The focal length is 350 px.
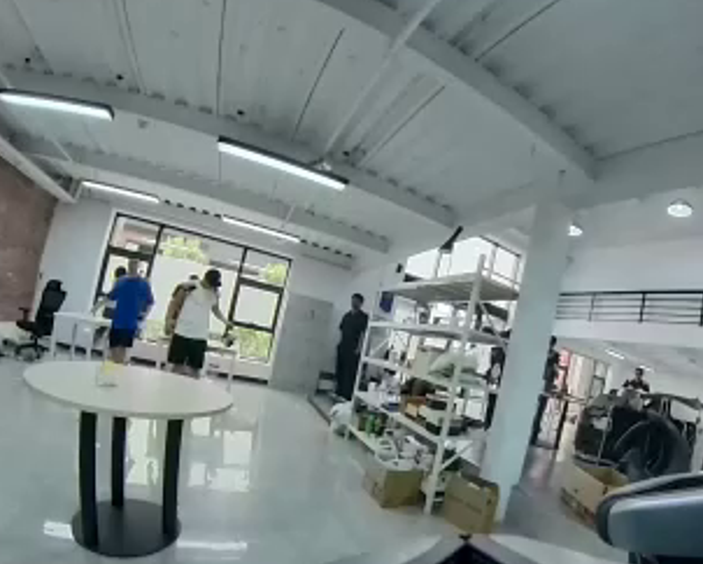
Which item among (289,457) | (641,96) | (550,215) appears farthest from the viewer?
(289,457)

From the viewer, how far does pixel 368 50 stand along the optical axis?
225.6 centimetres

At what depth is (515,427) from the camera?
7.728 ft

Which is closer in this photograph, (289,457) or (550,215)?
(550,215)

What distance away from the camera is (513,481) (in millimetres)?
2261

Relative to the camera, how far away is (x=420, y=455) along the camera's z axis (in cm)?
277.8

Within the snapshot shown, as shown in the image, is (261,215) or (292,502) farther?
(261,215)

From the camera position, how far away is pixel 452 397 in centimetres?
241.8

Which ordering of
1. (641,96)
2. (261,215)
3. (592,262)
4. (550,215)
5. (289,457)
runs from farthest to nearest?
(592,262)
(261,215)
(289,457)
(550,215)
(641,96)

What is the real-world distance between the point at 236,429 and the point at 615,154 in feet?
14.761

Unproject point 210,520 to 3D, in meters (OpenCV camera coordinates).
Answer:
(-0.930, 1.354, 1.819)

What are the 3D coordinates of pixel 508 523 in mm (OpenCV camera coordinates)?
(1123, 1812, 2044)

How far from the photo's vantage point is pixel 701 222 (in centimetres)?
519.8

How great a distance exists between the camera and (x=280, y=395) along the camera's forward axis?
6411 mm

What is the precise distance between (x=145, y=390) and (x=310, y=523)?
4.290 feet

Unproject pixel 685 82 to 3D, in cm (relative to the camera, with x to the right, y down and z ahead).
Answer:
(175.5, -130.4, 139.0)

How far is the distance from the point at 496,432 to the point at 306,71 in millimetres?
3132

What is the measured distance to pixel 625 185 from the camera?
2.091 m

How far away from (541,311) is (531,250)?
0.545 metres

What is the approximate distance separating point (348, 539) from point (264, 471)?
1153mm

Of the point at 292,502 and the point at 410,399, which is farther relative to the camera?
the point at 410,399

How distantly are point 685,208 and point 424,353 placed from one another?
21.497 feet

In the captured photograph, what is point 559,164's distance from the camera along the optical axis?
2642 millimetres
